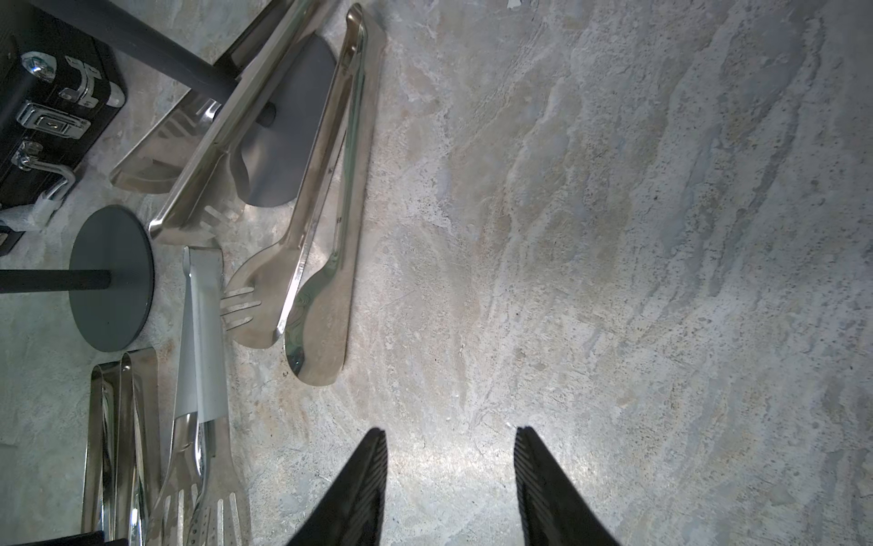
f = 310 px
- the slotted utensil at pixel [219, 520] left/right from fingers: 19.1 centimetres to the left.
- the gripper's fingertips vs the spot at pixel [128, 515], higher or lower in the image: Higher.
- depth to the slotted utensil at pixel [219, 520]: 25.8 centimetres.
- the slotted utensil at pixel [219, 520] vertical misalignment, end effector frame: 20.3 centimetres down.
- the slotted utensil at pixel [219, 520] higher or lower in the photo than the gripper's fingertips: Lower.
